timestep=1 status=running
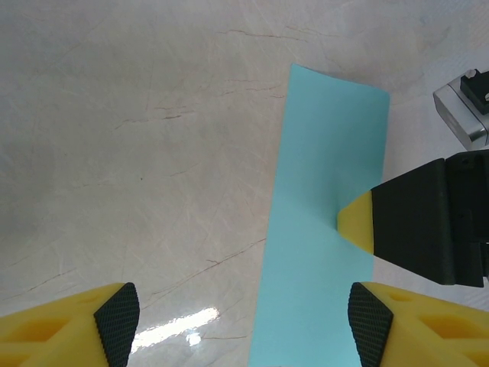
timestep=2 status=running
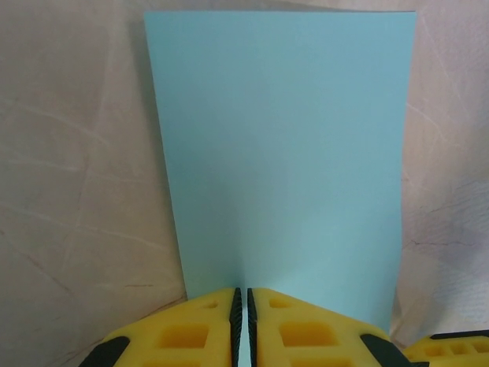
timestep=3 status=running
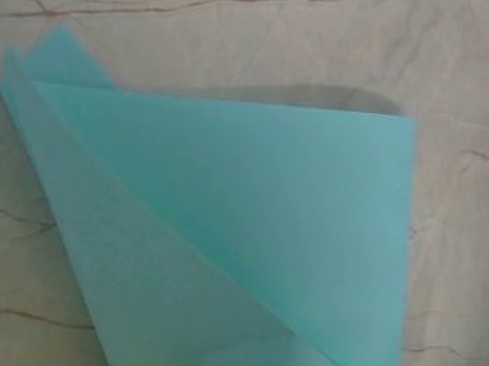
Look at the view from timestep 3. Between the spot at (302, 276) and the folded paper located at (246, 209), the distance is 2 centimeters.
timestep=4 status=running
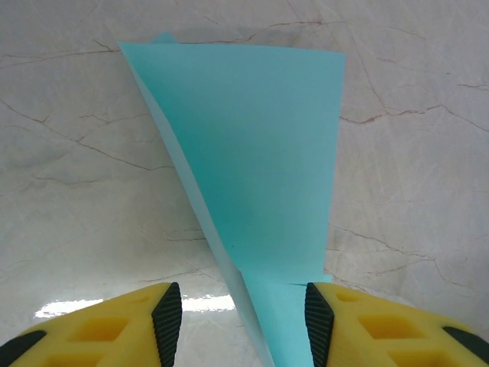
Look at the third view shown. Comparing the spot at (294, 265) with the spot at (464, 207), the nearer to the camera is the spot at (294, 265).
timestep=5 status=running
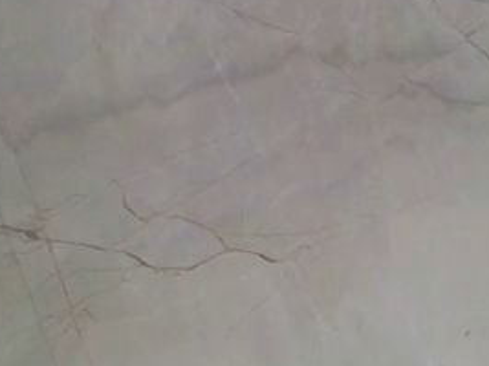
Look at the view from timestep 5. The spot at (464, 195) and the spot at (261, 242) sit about 6 centimeters from each other.
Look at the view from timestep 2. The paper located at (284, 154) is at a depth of 9 centimeters.
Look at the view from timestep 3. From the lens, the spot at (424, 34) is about 13 centimeters away.
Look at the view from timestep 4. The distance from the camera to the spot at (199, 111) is 13 centimeters.
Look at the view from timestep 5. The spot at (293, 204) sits 16 centimeters from the camera.
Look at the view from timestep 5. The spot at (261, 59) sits 16 centimeters from the camera.
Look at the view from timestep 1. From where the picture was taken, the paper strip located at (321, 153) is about 21 centimeters away.
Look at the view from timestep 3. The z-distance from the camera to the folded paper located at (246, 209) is 10 centimeters.
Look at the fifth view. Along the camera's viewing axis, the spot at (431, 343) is 18 centimeters out.
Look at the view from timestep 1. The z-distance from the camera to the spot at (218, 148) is 16 centimeters.
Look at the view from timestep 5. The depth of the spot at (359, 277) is 17 centimeters.
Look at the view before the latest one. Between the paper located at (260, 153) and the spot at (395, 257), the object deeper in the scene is the spot at (395, 257).
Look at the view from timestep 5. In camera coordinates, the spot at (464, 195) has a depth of 18 centimeters.
